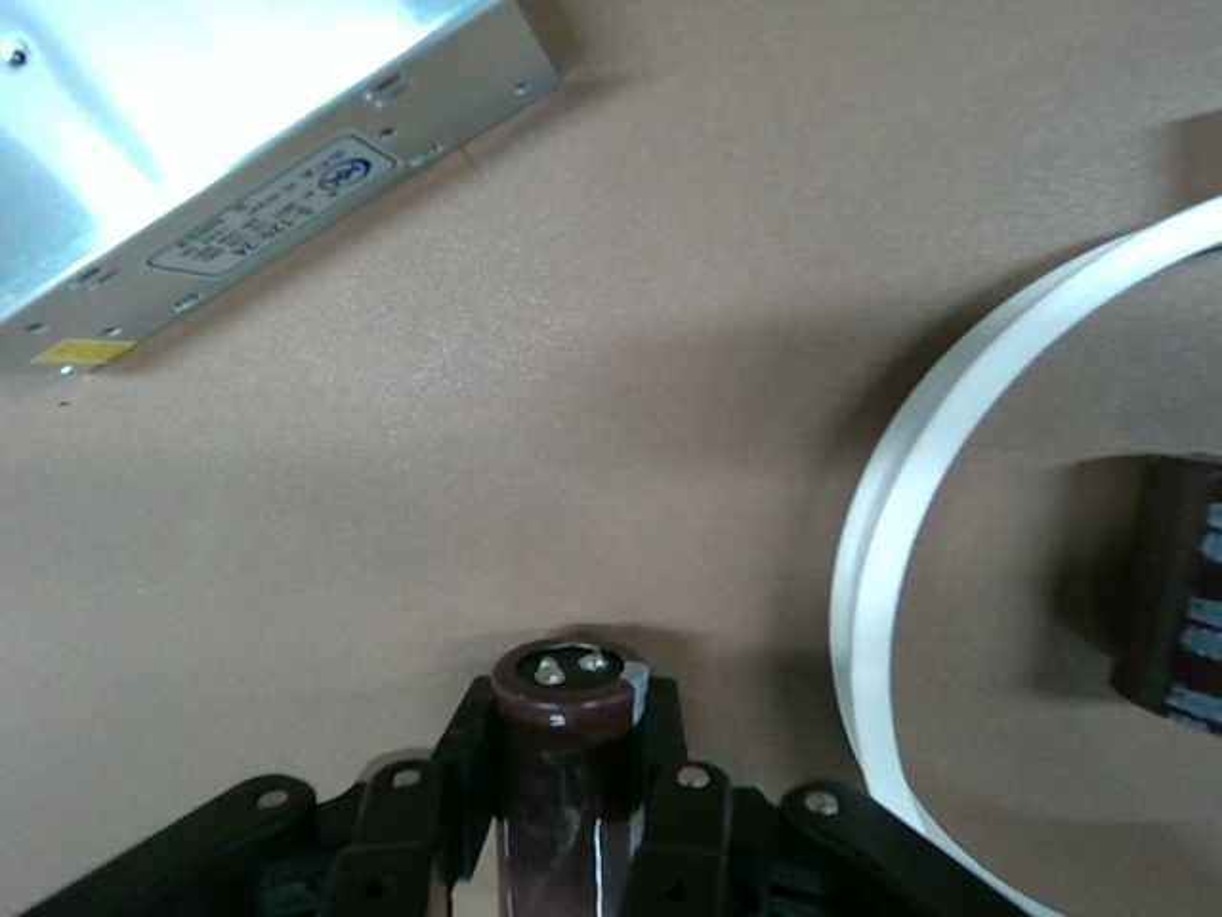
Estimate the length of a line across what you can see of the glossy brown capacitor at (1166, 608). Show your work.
Physical size ≈ 4.6 cm
Edges: (1166, 459), (1166, 715)
Size in the image = 715 − 459 = 256 px
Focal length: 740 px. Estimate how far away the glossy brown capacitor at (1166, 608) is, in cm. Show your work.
Depth = focal length × physical size / size in the image = 740 × 4.6 / 256 = 13.3 cm
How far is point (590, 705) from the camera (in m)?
0.133
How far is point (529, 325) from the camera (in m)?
0.158
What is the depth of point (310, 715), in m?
0.178
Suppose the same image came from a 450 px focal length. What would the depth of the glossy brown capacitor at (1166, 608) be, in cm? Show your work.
Depth = focal length × physical size / size in the image = 450 × 4.6 / 256 = 8.1 cm
